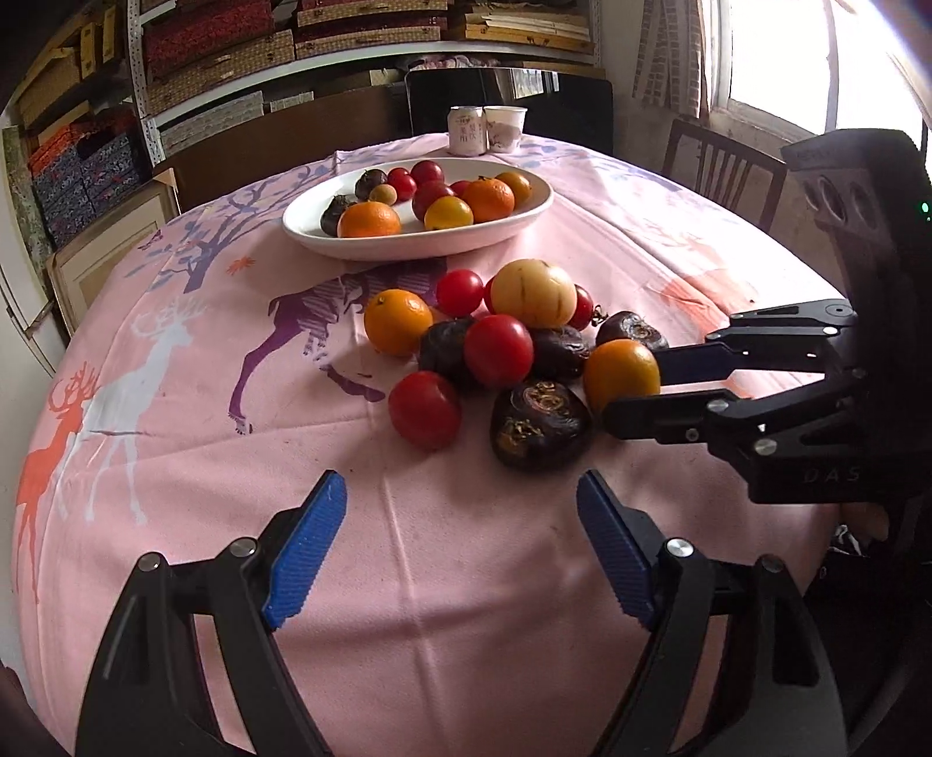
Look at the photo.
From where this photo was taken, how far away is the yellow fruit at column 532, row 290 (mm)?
~154 millimetres

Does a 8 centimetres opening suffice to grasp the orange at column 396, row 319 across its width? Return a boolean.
True

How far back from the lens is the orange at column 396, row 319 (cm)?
~17.6 centimetres

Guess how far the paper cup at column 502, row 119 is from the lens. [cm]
~47.7 centimetres

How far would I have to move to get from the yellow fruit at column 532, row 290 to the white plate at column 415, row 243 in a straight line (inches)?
~4.1 inches

